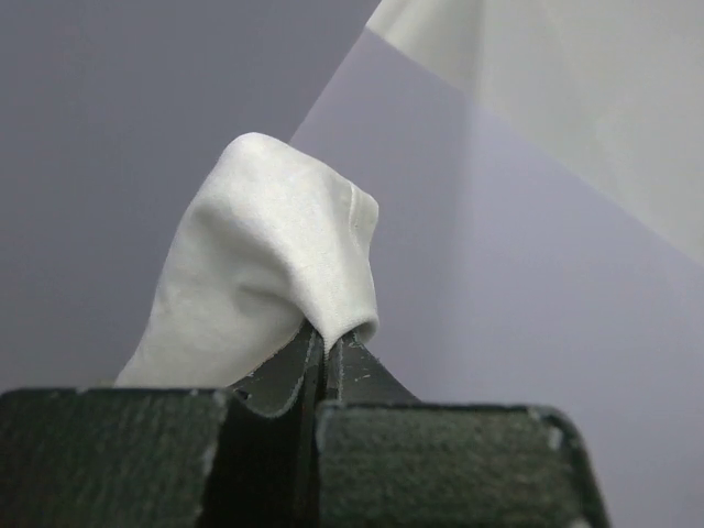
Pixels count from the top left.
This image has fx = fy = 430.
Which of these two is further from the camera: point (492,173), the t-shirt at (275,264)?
Point (492,173).
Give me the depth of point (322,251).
13.4 cm.
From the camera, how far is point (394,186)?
76.5 cm.
